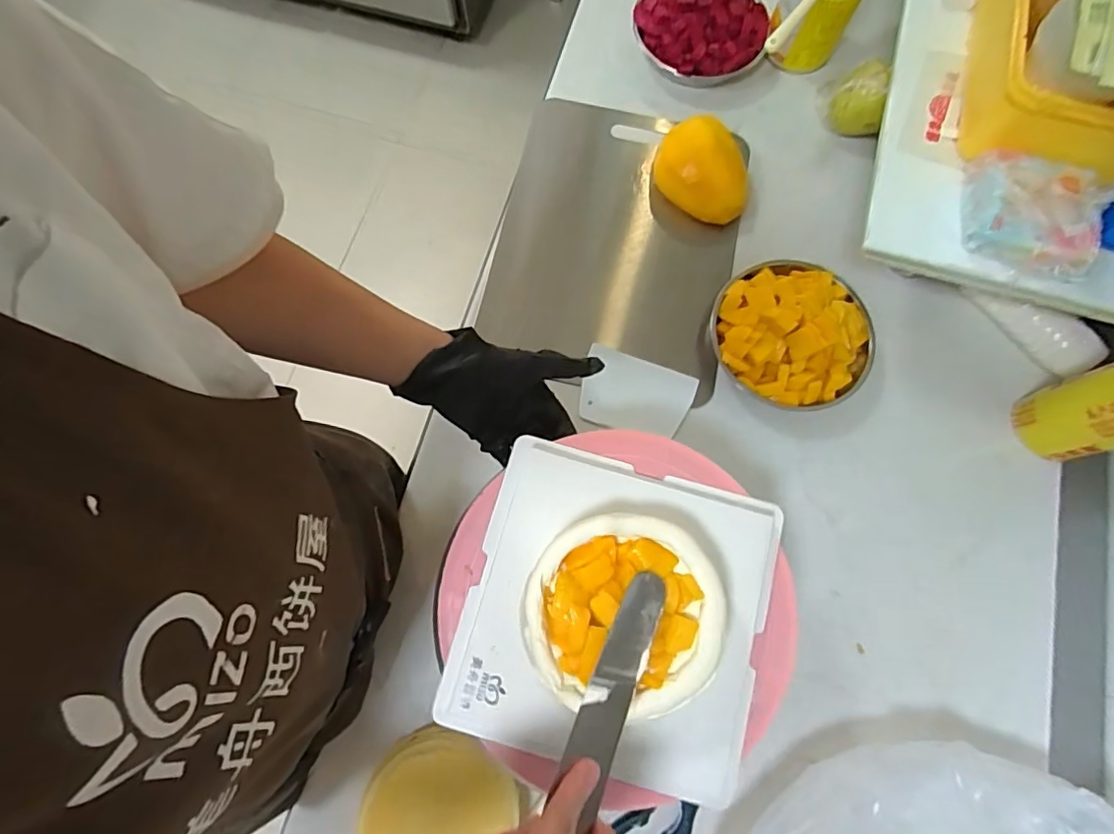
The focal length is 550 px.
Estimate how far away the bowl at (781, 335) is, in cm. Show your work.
Edge pixels: (710, 334), (873, 334)
True size ≈ 19.1 cm
Size in the image = 873 - 710 = 163 px
Distance = focal length * true size / size in the image = 550 * 19.1 / 163 = 64.4 cm
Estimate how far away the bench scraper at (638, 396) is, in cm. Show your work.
Edge pixels: (582, 379), (686, 415)
True size ≈ 12.9 cm
Size in the image = sqrt((686 - 582)^2 + (415 - 379)^2) = 110 px
Distance = focal length * true size / size in the image = 550 * 12.9 / 110 = 64.5 cm
